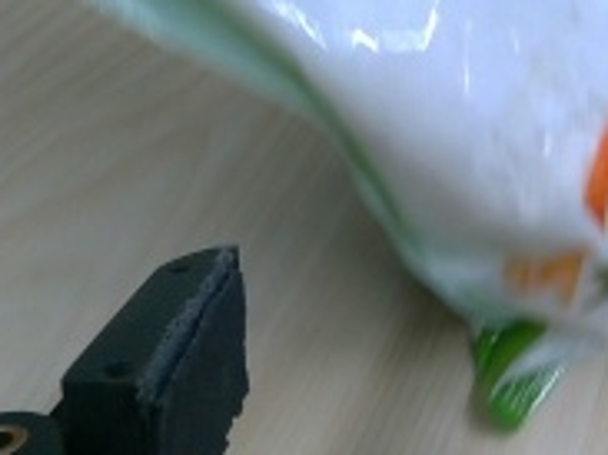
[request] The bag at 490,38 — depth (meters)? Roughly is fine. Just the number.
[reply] 0.12
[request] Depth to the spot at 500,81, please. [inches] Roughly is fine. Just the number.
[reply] 5
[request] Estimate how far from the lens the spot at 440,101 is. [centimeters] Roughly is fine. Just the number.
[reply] 12
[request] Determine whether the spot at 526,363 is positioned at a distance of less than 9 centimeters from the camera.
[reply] No.
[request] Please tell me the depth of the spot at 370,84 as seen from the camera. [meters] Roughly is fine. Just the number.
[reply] 0.12
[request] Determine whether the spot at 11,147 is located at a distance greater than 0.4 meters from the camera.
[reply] No.
